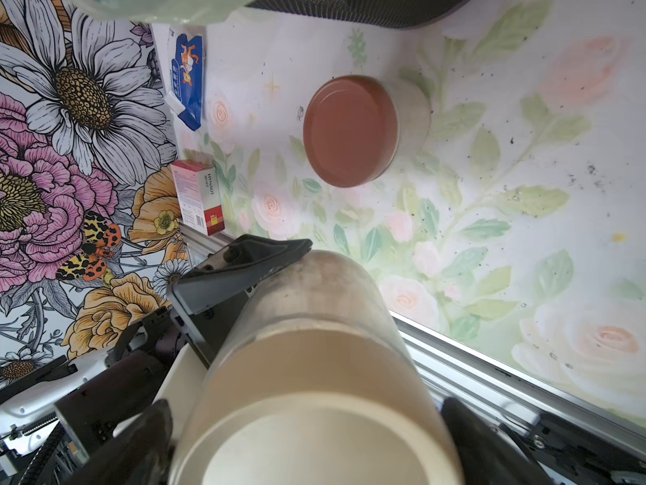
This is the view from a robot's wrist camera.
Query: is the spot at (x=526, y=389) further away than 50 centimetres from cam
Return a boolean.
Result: False
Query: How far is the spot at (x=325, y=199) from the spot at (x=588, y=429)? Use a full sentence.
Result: A string stretched from the spot at (x=325, y=199) to the spot at (x=588, y=429) would measure 40 centimetres.
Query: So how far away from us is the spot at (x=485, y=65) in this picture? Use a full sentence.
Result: The depth of the spot at (x=485, y=65) is 26 centimetres.
